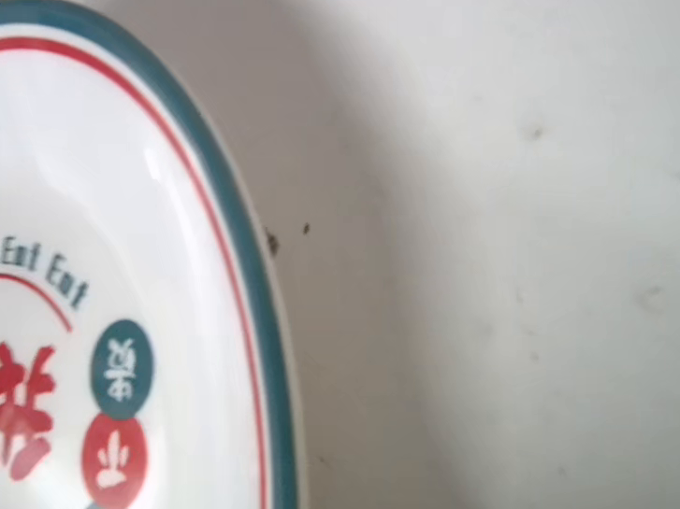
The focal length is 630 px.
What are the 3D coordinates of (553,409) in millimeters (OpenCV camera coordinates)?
(27, 19, 87)

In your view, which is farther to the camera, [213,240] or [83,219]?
[83,219]

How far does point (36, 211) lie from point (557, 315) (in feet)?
0.368

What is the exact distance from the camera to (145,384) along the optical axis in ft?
0.375

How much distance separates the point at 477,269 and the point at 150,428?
0.208 feet

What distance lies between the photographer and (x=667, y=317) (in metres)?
0.083

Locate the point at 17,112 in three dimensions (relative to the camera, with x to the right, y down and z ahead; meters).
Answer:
(-0.074, -0.030, 0.137)

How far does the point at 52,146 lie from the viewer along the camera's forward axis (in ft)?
0.436

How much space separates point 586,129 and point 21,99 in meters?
0.113

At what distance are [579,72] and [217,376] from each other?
0.067 metres

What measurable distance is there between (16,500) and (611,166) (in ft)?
0.416

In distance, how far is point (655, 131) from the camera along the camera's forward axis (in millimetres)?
89

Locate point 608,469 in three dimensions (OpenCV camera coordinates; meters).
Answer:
(0.032, 0.025, 0.082)

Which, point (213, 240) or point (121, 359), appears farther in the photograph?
point (121, 359)

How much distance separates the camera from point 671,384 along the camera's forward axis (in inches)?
3.18

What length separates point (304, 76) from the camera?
0.410 feet

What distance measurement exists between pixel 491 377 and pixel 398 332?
1.5cm

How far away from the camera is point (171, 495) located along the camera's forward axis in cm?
10.6

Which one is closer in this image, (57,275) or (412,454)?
(412,454)

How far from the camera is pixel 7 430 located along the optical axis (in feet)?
0.431

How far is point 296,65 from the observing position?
0.416 ft
